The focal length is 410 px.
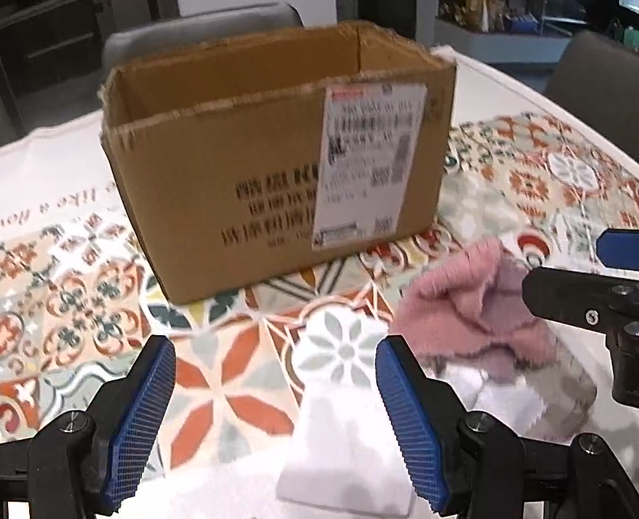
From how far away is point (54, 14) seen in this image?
216.4cm

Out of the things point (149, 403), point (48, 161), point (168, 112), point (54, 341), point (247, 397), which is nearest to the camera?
point (149, 403)

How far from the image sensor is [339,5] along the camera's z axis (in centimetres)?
312.0

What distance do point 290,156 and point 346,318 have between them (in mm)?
121

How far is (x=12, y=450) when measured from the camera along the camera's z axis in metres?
0.062

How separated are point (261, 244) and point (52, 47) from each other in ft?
10.670

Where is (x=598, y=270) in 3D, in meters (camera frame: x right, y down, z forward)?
(0.259, 0.013, 0.313)

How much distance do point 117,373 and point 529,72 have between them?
288.8 cm

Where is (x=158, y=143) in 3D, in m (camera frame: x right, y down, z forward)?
(-0.086, -0.062, 0.201)

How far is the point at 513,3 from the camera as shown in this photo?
7.515 feet

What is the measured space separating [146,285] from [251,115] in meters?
0.176

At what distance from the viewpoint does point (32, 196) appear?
408 millimetres

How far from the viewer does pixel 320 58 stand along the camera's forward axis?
342mm

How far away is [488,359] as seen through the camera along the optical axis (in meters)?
0.236

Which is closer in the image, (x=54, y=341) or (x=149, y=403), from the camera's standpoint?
(x=149, y=403)

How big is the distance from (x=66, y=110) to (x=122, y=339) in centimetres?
266.8

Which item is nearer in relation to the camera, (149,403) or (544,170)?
(149,403)

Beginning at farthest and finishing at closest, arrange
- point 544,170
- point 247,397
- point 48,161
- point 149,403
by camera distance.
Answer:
point 48,161 → point 544,170 → point 247,397 → point 149,403

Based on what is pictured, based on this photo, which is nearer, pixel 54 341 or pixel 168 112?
pixel 54 341

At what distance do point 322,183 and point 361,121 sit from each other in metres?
0.048

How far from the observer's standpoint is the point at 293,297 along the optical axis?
304mm

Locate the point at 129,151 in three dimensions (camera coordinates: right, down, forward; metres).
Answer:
(-0.102, -0.058, 0.197)

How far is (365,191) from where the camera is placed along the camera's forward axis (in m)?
0.284
